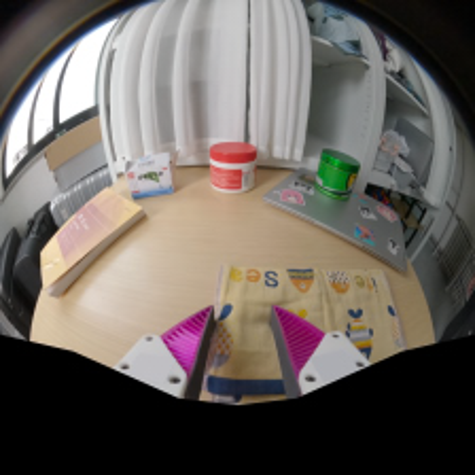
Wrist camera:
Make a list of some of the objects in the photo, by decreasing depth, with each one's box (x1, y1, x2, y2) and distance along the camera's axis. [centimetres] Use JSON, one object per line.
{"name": "small white box", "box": [373, 151, 394, 172], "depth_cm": 45.0}
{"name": "small white box", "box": [125, 153, 178, 199], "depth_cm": 33.8}
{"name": "red and white jar", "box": [210, 142, 257, 193], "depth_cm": 32.8}
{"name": "green tin can", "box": [316, 148, 360, 201], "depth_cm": 32.0}
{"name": "silver laptop", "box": [263, 168, 407, 271], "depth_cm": 29.9}
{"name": "yellow patterned cloth bag", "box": [206, 265, 405, 403], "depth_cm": 18.6}

